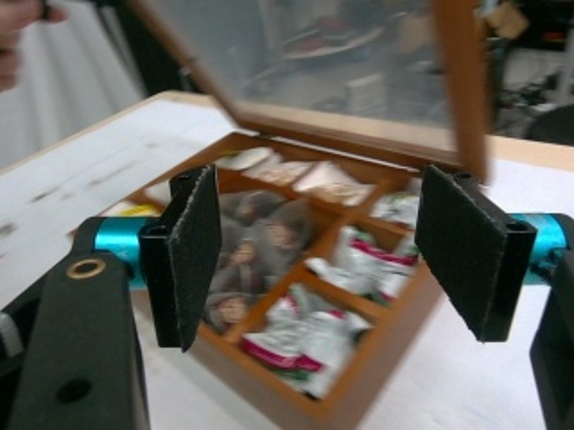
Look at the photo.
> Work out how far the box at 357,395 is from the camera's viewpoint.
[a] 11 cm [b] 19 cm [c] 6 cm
b
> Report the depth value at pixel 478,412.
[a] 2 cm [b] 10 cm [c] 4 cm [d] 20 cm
d
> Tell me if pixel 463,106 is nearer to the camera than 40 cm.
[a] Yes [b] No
a
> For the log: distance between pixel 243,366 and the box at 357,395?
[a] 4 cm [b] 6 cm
b
